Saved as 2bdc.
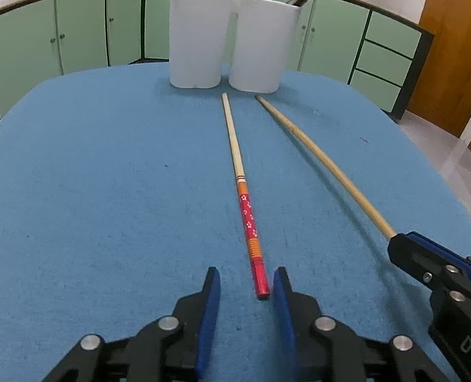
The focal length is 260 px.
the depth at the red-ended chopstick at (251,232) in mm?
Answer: 148
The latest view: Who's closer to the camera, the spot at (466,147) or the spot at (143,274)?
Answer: spot at (143,274)
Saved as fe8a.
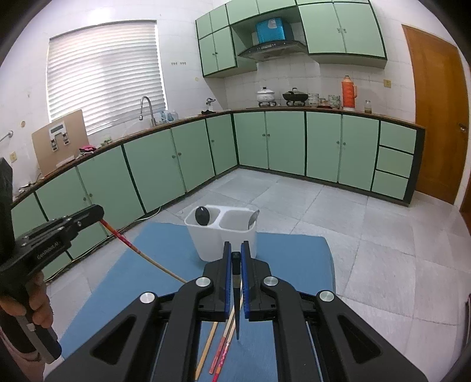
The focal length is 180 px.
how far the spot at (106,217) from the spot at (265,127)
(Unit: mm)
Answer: 1796
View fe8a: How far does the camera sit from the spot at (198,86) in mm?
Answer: 2117
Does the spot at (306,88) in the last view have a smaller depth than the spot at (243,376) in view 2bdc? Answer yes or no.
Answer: no
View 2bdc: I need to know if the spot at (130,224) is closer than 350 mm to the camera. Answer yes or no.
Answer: yes
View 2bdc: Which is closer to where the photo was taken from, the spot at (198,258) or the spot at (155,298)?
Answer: spot at (155,298)
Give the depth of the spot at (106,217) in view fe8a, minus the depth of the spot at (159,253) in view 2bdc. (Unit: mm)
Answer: 1099
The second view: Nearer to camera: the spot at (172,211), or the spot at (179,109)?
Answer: spot at (172,211)
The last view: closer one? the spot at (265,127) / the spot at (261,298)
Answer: spot at (261,298)
